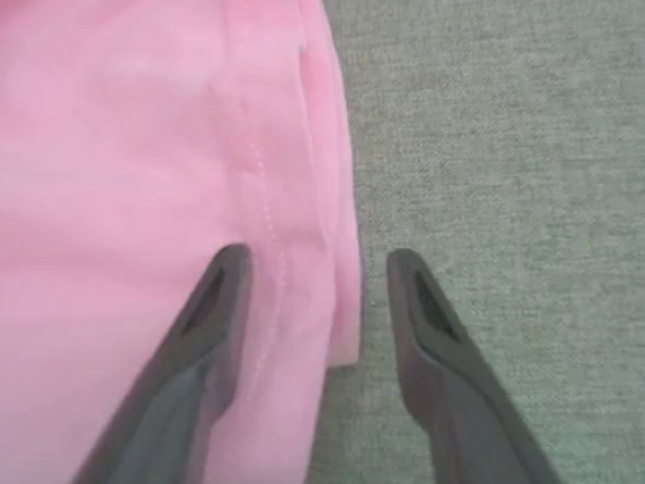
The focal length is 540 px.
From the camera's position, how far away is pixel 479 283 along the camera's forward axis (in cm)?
11.0

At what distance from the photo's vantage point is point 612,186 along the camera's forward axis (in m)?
0.112

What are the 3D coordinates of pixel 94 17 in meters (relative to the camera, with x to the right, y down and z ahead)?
(-0.061, -0.060, 0.138)

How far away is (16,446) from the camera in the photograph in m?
0.114

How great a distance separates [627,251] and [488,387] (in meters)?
0.051

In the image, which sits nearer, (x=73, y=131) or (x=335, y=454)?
(x=335, y=454)

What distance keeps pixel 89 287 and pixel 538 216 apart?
0.099m

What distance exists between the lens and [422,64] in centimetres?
12.7

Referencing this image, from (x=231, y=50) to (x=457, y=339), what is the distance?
85 mm

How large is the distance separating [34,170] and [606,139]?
0.427ft

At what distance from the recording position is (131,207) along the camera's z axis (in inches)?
4.77

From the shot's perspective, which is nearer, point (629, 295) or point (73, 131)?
point (629, 295)

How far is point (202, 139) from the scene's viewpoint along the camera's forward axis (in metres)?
0.122

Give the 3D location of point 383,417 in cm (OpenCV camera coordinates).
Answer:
(1.2, 3.4, 10.6)

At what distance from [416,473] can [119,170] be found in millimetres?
92

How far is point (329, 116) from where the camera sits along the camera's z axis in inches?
4.80

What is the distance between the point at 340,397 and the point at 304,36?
83mm

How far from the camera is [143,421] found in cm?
7.0

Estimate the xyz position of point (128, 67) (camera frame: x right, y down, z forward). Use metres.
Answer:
(-0.048, -0.043, 0.129)

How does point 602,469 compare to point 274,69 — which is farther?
point 274,69

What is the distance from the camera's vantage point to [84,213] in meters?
0.121
